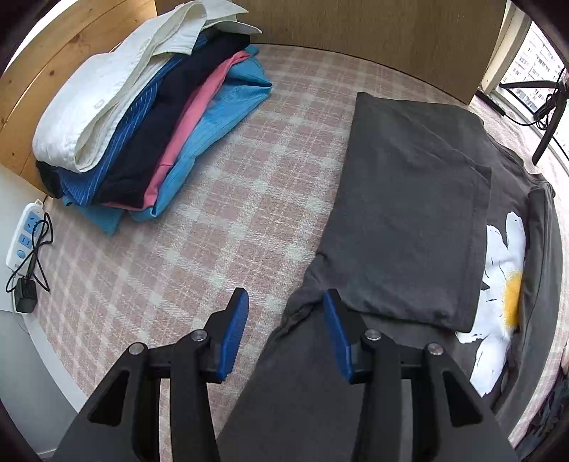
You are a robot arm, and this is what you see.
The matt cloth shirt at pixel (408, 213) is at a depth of 0.15 m.
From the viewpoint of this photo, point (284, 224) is 0.17 m away.
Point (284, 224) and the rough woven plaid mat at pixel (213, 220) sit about 0.06 m from each other.
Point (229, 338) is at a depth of 0.08 m.
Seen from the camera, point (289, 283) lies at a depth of 0.16 m.
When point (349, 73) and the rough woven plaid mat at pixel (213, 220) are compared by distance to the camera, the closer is the rough woven plaid mat at pixel (213, 220).
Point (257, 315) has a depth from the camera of 0.16 m.
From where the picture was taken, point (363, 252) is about 0.15 m away.
